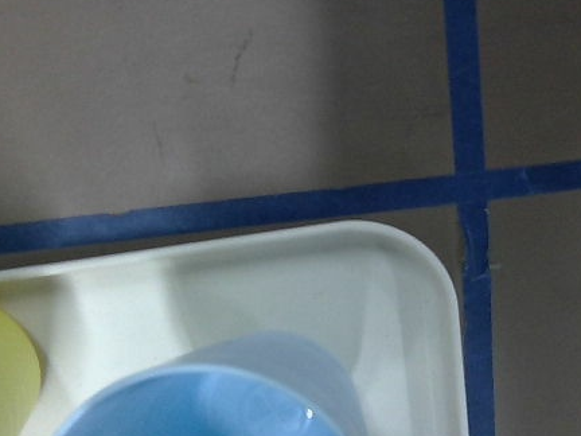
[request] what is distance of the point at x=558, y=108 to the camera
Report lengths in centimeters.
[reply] I'd estimate 20.0 cm.
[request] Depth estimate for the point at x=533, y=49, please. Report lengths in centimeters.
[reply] Maybe 19.6 cm.
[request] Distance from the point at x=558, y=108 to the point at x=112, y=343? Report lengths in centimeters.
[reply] Looks like 17.0 cm.
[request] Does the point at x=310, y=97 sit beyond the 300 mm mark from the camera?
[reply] no
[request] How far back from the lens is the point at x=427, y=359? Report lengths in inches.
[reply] 8.5 in.
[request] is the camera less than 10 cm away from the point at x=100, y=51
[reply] no
